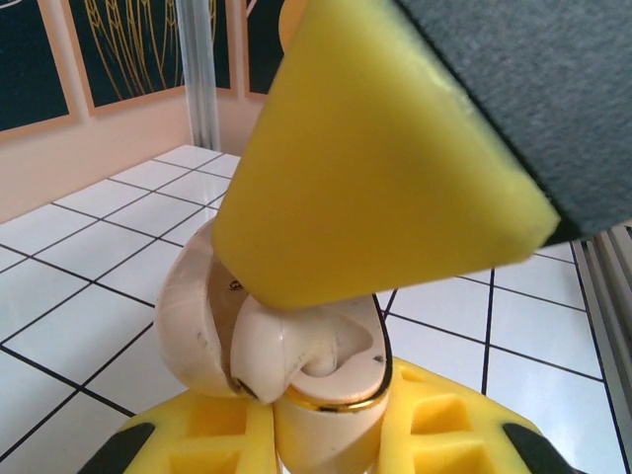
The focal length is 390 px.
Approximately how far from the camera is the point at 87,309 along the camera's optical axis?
1.264 ft

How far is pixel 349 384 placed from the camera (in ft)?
0.211

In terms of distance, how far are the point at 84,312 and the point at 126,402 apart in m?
0.125

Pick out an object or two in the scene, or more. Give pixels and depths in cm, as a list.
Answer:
- open charging case (202, 321): 5.9 cm

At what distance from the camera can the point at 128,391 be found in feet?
1.018

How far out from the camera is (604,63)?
35 millimetres

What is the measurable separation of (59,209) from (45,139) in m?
0.097

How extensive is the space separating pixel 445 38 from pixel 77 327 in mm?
417

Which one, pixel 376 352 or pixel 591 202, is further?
pixel 376 352

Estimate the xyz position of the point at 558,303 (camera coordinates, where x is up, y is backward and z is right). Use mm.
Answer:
(-72, -431, 272)

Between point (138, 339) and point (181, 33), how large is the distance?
0.589m

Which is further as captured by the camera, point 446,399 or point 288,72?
point 446,399

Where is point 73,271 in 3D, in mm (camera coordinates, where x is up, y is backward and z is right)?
(-36, -433, -269)

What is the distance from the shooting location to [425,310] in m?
0.410

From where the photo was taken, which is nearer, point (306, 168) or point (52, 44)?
point (306, 168)

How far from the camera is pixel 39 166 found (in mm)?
533

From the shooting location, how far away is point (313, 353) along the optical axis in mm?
66

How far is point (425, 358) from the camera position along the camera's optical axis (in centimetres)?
35.5
